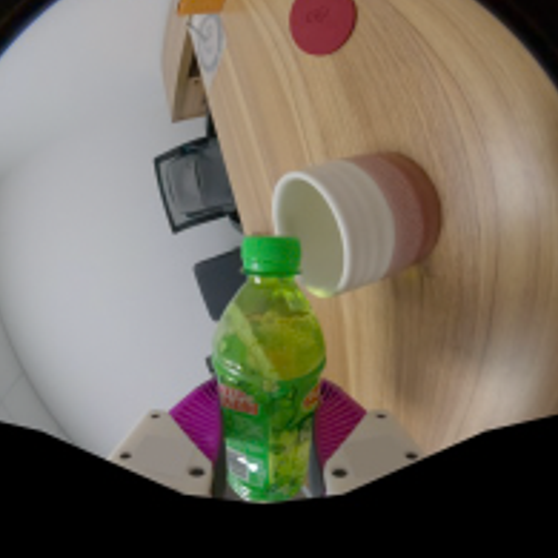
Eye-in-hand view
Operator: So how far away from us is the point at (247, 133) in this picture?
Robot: 32.8 centimetres, roughly.
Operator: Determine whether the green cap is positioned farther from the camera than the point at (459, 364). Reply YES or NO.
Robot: NO
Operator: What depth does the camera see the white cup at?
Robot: The camera is 10.4 centimetres from the white cup.
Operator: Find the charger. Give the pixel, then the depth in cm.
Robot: I'd need a view that shows the charger, and this one doesn't.
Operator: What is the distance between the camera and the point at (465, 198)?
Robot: 10.8 centimetres, roughly.
